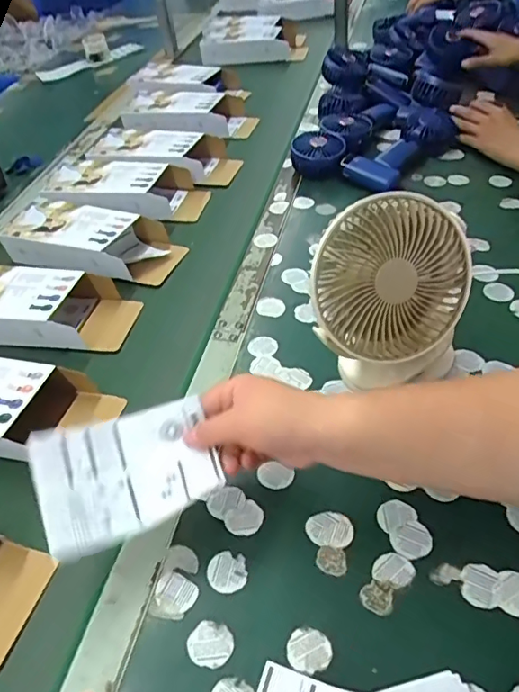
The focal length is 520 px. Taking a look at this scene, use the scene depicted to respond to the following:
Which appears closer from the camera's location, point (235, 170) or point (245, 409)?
point (245, 409)

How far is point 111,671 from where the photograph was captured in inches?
14.90

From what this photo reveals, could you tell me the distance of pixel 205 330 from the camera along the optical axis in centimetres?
61.9

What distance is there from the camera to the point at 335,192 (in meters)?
0.778

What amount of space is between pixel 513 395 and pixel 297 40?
1037 mm

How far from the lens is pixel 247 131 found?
93.9 centimetres

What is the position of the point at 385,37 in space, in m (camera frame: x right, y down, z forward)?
(0.243, -0.596, 1.021)

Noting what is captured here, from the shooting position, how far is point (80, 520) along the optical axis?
1.254 ft

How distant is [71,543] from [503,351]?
510 mm

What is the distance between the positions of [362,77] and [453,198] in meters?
0.288

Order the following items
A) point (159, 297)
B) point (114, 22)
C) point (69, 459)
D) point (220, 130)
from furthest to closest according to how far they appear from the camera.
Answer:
point (114, 22), point (220, 130), point (159, 297), point (69, 459)

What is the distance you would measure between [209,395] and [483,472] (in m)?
0.220

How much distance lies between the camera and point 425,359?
0.498 m

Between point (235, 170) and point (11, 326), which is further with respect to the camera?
point (235, 170)

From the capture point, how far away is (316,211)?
76.3 cm

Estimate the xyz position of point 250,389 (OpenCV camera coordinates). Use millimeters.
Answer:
(-7, 34, 409)

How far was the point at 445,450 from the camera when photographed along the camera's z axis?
38.5 cm

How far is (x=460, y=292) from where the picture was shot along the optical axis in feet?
1.571

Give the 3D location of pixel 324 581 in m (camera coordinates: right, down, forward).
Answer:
(0.052, 0.188, 0.412)

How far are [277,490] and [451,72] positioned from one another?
851mm

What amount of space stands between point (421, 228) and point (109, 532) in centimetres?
36.1

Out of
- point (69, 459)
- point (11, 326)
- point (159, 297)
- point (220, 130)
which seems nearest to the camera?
point (69, 459)

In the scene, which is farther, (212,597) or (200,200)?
(200,200)
